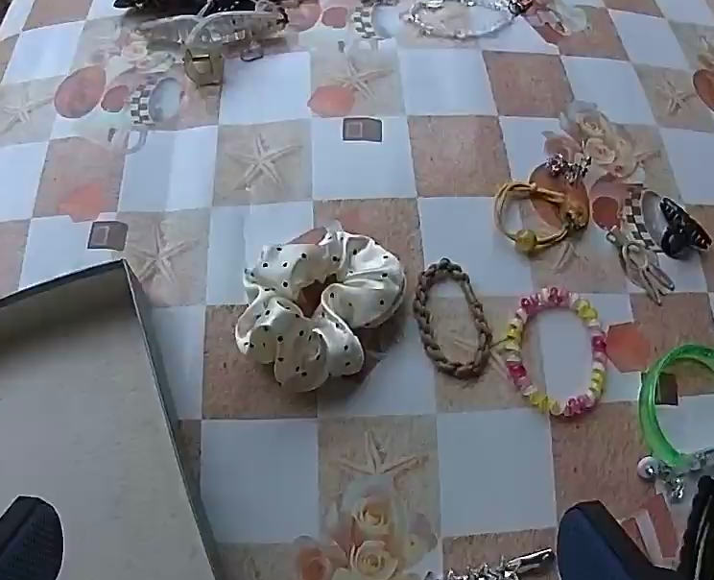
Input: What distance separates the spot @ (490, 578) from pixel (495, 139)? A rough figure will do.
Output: Approx. 270 millimeters.
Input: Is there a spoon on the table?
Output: No, there isn't.
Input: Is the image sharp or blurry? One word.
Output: Blurry
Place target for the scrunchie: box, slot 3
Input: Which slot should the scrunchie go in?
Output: Slot 3
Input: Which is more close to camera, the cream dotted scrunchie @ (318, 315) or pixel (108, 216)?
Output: The cream dotted scrunchie @ (318, 315).
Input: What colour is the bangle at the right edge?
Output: Bright green
